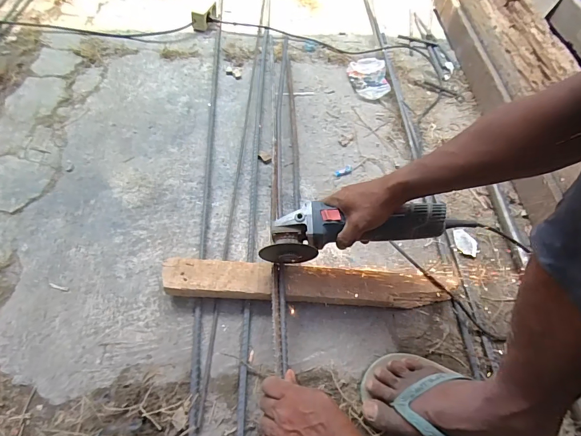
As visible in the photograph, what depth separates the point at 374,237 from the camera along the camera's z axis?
0.55m

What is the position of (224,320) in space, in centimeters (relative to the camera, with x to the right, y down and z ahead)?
(-10.8, 16.7, 58.4)

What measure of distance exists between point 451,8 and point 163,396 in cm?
135.5

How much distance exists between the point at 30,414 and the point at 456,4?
1.47 m

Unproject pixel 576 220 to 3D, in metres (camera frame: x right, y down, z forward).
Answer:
(0.224, 0.002, 0.281)

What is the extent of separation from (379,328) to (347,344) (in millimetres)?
64

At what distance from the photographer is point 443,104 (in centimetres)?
99.9

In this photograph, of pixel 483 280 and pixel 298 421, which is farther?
pixel 483 280

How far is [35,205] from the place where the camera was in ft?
2.27

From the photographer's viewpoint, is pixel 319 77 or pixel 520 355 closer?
pixel 520 355

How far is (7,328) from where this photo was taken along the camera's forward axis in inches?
21.46

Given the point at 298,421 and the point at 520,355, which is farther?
the point at 298,421

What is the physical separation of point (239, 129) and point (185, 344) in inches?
20.52

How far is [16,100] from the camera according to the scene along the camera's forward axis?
86.0 centimetres

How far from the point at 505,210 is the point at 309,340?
514 millimetres

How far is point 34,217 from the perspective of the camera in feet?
2.21

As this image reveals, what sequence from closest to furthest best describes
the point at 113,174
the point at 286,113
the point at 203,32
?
the point at 113,174 < the point at 286,113 < the point at 203,32

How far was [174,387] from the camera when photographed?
1.714 ft

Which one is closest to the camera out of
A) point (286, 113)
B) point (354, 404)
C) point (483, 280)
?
point (354, 404)

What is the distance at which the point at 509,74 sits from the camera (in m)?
0.90

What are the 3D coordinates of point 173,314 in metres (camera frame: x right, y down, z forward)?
(-0.189, 0.157, 0.583)

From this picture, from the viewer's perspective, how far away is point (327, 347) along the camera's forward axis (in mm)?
576

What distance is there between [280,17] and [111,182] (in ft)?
2.88
